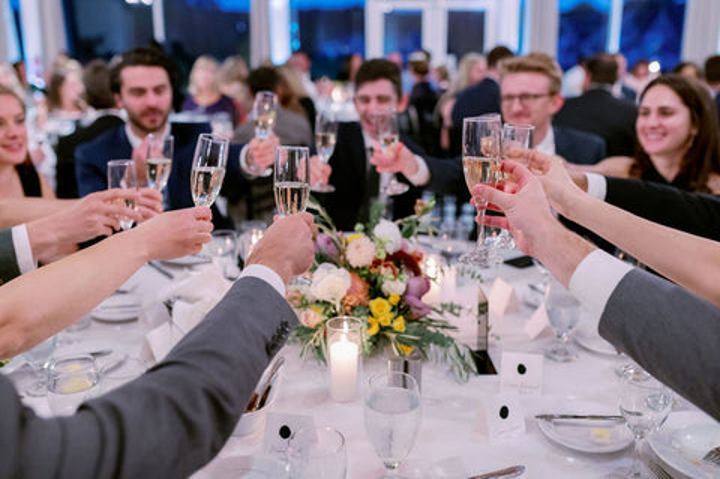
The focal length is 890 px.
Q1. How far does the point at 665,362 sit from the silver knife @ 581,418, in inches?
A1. 13.6 inches

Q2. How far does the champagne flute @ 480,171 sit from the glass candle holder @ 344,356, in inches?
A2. 15.8 inches

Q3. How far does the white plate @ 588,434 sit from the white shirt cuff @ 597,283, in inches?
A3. 12.7 inches

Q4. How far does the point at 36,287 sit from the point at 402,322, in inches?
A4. 24.4 inches

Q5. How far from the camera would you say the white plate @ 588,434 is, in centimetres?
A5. 140.0 centimetres

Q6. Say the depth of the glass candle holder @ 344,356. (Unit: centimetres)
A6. 150.8 centimetres

